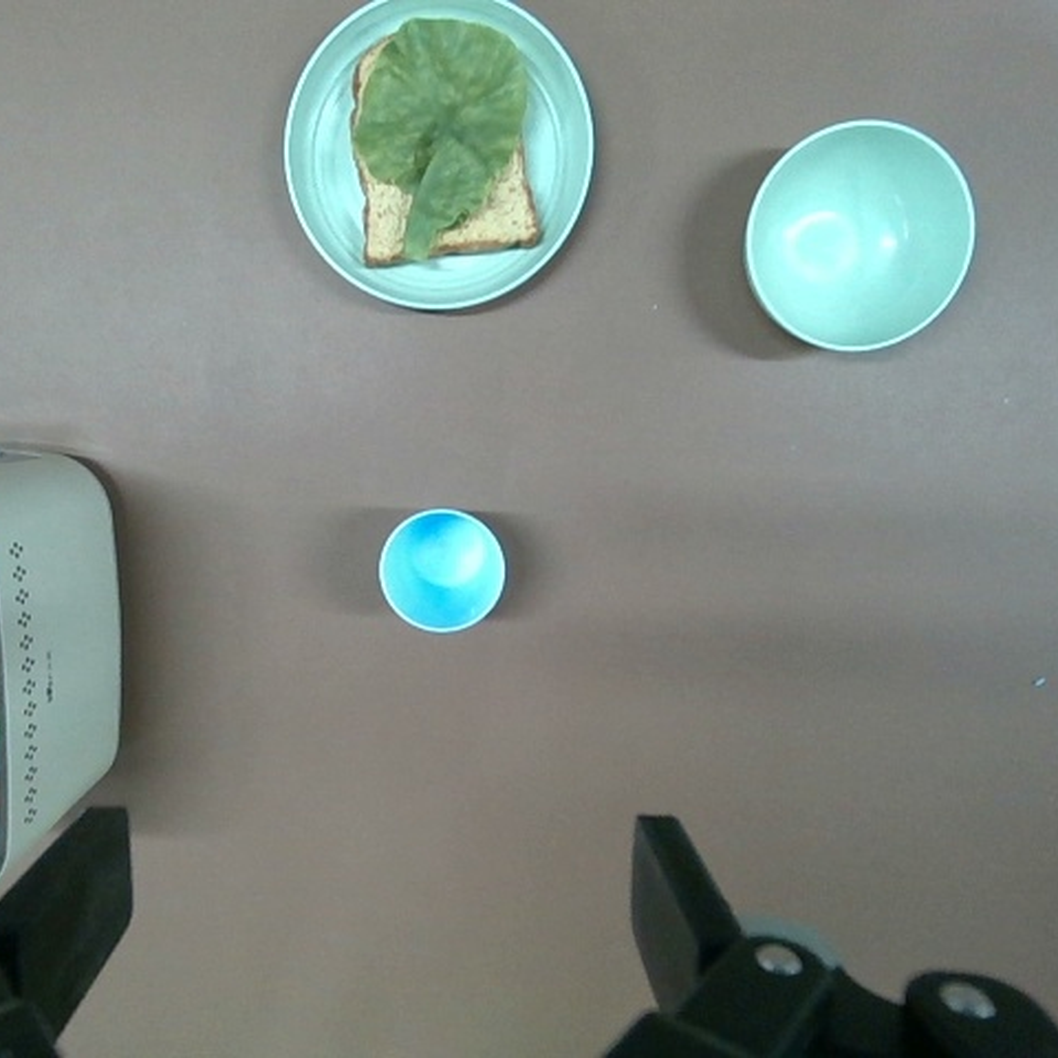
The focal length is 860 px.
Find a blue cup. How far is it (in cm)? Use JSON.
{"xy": [441, 560], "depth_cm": 60.3}
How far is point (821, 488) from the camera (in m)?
0.588
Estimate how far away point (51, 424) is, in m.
0.608
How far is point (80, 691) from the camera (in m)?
0.550
